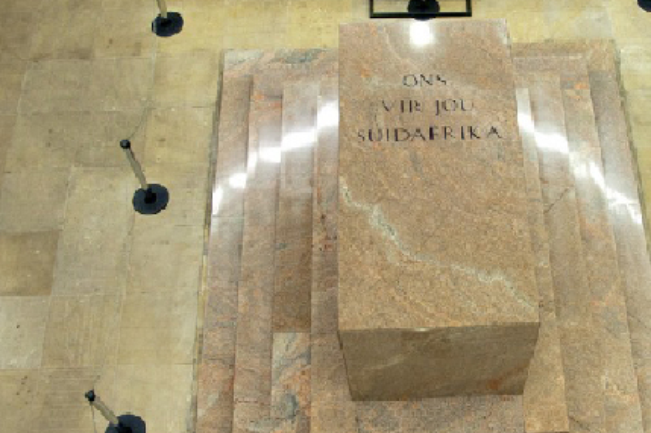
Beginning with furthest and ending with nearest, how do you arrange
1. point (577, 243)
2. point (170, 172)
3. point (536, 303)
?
point (170, 172)
point (577, 243)
point (536, 303)

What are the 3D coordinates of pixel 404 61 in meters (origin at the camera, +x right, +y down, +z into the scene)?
(0.55, -1.08, 6.29)

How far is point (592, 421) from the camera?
6365mm

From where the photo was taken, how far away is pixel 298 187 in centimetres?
767

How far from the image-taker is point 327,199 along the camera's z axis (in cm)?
708

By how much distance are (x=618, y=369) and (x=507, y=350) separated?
5.26 feet

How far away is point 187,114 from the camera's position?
8.78m

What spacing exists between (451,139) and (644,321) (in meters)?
2.55

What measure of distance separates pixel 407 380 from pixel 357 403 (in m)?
0.49

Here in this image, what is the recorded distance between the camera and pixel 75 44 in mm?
9378

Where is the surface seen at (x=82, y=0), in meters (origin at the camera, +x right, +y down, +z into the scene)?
(-2.47, -2.21, 9.69)

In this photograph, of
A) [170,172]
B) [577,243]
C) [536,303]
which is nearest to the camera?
[536,303]

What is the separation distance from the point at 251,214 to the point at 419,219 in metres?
2.43

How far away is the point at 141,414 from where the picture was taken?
24.0ft

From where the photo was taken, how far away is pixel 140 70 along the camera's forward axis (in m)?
9.12

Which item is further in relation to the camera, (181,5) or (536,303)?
(181,5)

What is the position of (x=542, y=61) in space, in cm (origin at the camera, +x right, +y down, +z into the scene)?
(204, -146, 834)

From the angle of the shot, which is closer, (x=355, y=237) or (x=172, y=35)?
(x=355, y=237)

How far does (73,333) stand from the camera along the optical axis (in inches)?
305

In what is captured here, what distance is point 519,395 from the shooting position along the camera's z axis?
6205 mm

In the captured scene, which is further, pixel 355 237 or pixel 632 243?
pixel 632 243

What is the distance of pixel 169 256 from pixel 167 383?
1173 millimetres

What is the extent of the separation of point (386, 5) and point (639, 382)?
455 cm
